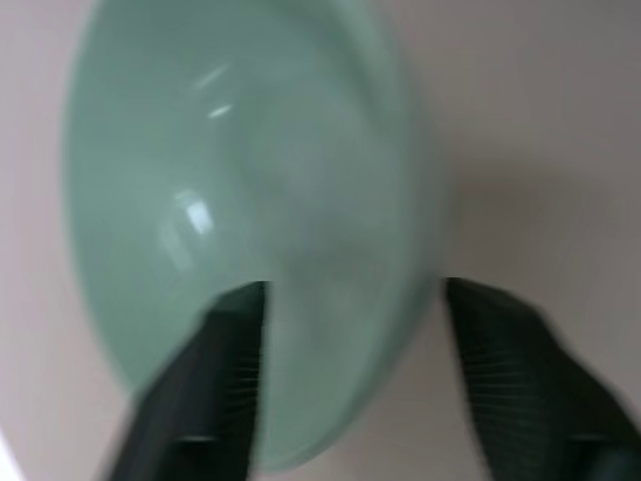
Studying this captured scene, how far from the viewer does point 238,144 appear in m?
0.148

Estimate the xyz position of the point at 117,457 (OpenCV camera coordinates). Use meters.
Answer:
(-0.029, 0.031, 0.065)

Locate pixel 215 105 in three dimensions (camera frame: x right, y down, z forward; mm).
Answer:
(-33, -42, 145)

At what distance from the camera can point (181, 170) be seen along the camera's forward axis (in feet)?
0.514

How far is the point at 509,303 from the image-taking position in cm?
8.2

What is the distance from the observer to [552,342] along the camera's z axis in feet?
0.239

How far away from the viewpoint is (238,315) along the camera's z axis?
3.11 inches

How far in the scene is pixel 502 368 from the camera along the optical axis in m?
0.075

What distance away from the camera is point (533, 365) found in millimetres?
69

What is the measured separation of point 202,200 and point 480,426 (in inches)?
4.42

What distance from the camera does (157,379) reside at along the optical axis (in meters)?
0.070

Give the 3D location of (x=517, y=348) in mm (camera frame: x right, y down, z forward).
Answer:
(31, 17, 72)

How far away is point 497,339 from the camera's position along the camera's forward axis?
76 millimetres
